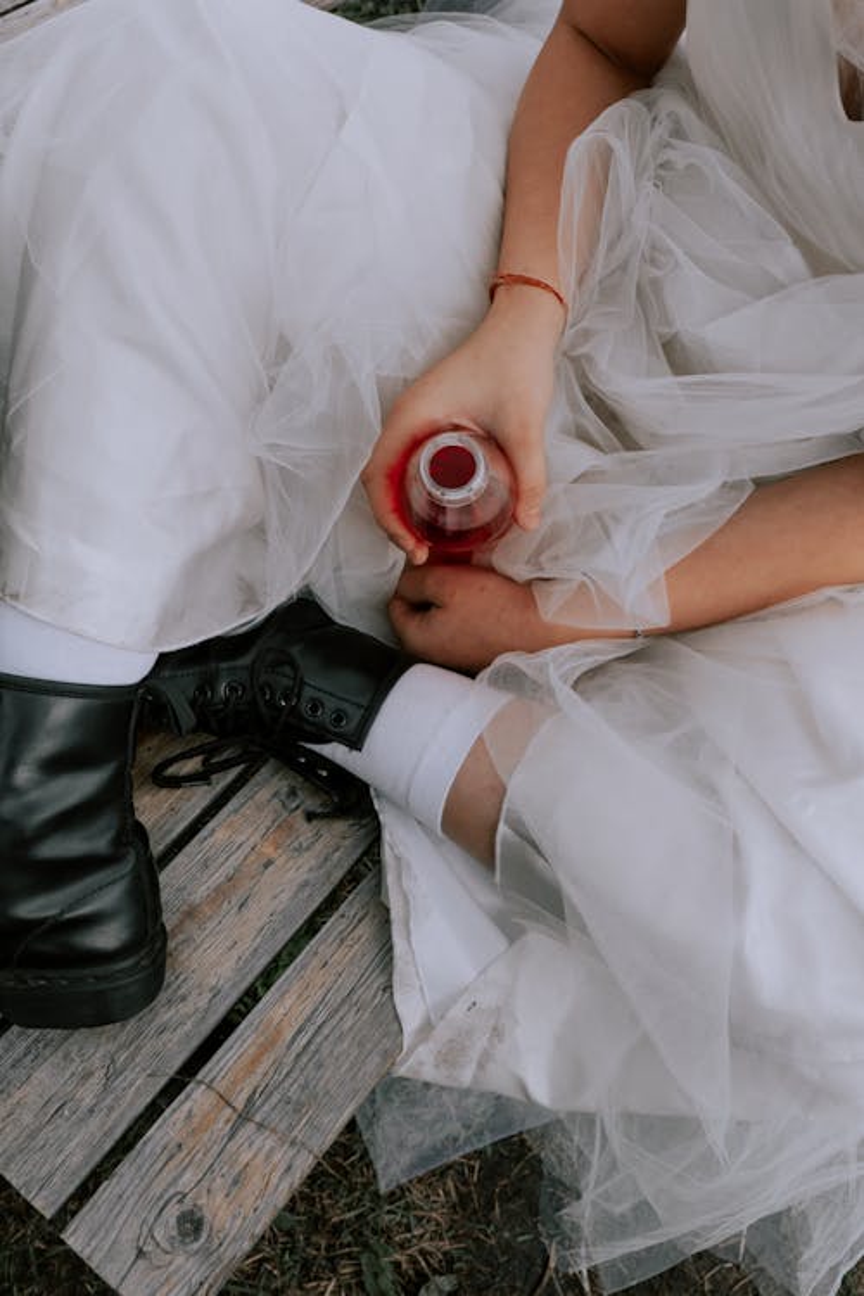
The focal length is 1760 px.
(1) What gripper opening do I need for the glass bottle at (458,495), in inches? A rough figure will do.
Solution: Probably around 3 inches.
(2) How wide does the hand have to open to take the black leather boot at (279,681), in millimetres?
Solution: Something like 111 millimetres.
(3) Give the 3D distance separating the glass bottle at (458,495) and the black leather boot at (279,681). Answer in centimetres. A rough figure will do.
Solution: approx 27 centimetres
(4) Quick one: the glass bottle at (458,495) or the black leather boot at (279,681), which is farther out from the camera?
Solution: That would be the black leather boot.
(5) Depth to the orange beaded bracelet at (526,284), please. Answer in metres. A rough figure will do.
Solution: About 1.27 metres from the camera.
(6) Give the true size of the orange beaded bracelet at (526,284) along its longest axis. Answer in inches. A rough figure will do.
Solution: I'd guess 2 inches.
